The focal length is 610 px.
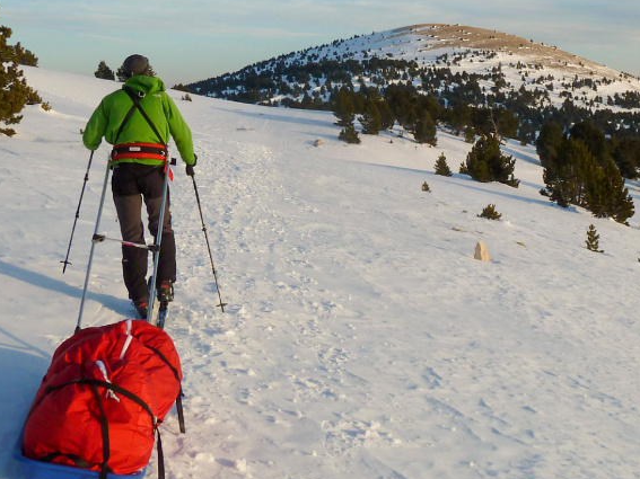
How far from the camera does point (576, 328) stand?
29.3ft

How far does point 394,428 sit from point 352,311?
2.90 metres

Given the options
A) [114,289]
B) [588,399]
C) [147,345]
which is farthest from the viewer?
[114,289]

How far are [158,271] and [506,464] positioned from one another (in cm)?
392

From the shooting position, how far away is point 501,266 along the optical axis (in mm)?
12399

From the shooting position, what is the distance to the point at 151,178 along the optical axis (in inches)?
253

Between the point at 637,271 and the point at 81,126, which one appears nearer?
the point at 637,271

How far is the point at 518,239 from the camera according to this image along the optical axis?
1607cm

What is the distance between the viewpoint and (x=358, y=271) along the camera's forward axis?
402 inches

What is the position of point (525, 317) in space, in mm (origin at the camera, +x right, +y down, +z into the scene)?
(3148, 1180, 9098)

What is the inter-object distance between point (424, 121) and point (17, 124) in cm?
2943

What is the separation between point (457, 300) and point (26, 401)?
6.15m

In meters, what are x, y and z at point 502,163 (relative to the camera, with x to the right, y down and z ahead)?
(10.02, -4.10, 31.91)

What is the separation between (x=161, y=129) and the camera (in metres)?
6.33

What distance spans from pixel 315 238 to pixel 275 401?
679cm

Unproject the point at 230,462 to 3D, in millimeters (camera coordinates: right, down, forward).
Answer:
(-583, 1548, 4668)

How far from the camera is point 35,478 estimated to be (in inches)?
158

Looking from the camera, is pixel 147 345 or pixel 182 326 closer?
pixel 147 345

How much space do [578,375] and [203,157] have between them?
18.0 meters

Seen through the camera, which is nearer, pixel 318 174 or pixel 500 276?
pixel 500 276

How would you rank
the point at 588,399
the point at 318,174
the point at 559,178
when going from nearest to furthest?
the point at 588,399 → the point at 318,174 → the point at 559,178

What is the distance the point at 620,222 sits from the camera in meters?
26.1

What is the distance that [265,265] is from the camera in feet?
32.3
